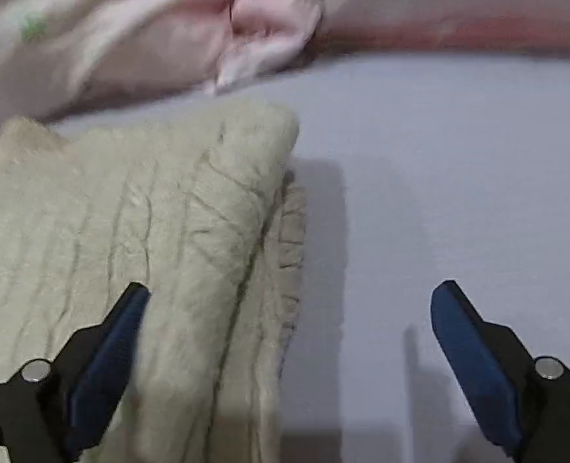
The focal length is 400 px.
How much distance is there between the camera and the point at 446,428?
0.443 feet

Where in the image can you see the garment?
(88,248)

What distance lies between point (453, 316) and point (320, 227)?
9.6 cm

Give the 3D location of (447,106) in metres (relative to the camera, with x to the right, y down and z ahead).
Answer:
(0.092, -0.069, 0.206)

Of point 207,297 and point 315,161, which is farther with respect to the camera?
point 315,161

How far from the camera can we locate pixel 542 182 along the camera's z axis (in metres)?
0.171

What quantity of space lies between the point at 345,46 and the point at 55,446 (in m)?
0.261

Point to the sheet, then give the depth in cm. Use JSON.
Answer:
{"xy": [559, 215], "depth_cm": 16.1}

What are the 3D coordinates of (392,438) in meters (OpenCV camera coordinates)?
(0.041, 0.082, 0.139)

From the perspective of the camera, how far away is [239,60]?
0.234m

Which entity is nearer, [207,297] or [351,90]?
[207,297]

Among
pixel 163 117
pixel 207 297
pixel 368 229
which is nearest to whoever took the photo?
pixel 207 297

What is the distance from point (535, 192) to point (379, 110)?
0.097 m

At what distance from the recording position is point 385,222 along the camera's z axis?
0.183m

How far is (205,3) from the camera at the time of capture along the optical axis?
0.217 m

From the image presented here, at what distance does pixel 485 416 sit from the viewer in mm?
78

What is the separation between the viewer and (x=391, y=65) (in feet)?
0.750

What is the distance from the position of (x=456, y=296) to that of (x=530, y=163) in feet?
0.400

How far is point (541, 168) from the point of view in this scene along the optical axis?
0.175 m
